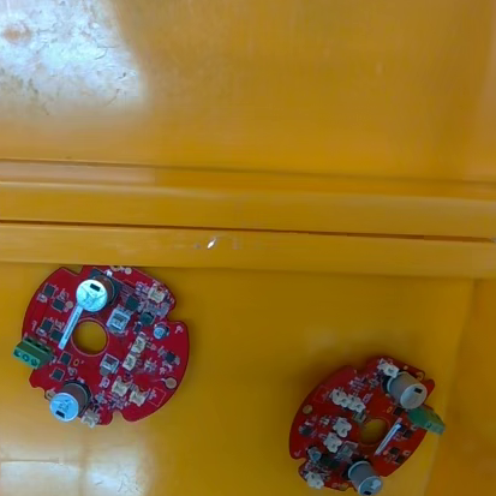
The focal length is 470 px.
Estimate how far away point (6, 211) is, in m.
0.177
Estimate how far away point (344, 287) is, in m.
0.259
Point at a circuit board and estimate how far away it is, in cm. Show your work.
Pixel: (141, 359)
Edges: (33, 295), (176, 387)
Size in pixels = √((176 - 33)² + (387 - 295)²) = 170 px
Physical size ≈ 9.1 cm
Distance = focal length · physical size / size in pixels = 470 · 9.1 / 170 = 25.2 cm
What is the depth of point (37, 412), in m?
0.277
